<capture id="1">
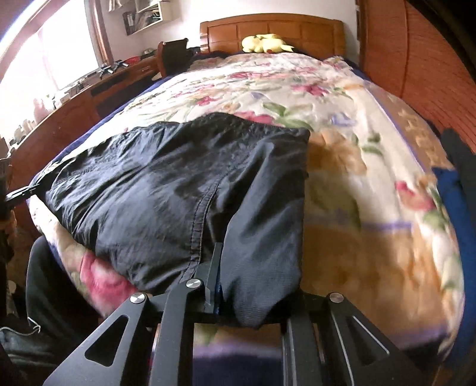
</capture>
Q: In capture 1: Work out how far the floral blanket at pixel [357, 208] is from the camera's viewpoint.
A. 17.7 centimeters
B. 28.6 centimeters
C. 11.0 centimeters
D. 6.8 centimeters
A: A.
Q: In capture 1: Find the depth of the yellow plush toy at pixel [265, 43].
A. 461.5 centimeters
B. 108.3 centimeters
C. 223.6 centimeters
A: B.
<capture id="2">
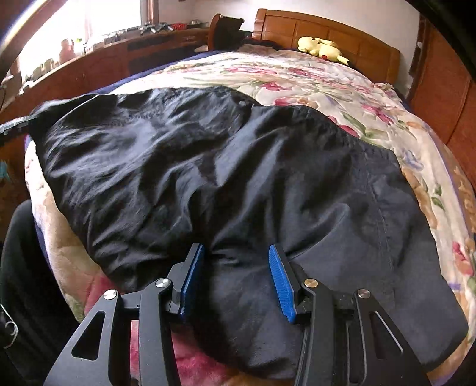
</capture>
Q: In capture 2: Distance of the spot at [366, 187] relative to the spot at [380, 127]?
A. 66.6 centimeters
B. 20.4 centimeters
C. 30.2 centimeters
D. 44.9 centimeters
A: C.
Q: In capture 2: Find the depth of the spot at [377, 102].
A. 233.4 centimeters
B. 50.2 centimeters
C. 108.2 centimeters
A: B.
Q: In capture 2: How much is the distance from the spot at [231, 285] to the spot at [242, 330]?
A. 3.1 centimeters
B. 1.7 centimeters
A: A.
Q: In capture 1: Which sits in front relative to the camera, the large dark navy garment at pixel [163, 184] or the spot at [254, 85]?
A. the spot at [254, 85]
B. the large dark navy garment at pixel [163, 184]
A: B.
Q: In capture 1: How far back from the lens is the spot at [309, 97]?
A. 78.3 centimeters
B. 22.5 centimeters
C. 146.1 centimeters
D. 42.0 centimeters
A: D.
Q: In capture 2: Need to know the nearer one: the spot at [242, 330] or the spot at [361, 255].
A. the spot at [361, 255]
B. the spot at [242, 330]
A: B.
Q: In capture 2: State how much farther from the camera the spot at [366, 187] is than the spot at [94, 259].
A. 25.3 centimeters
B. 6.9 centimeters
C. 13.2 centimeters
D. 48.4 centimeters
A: B.
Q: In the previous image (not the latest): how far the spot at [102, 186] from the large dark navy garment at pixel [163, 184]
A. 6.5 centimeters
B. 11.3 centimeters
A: B.
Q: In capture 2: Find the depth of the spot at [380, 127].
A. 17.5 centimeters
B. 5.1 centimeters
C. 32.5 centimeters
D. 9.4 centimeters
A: C.
